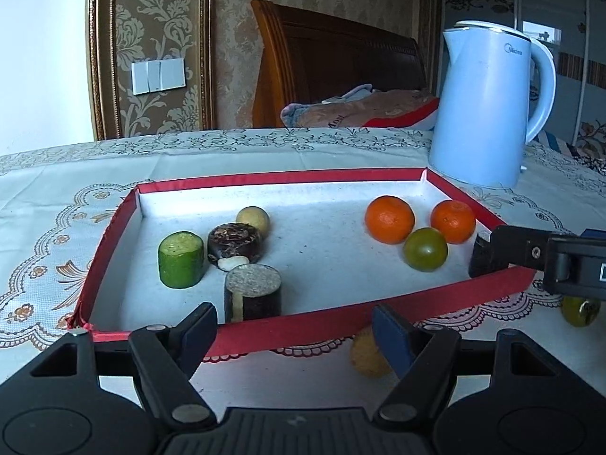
**How wide is the green cylinder where the fingers would close on it in centimeters?**
3.4 cm

**Which has the lower depth value, the green cylinder or the longan?**
the green cylinder

**Find the distance between the green cylinder near (181, 260) and the pale blue kettle near (483, 109). [centimeters]**
42.1 cm

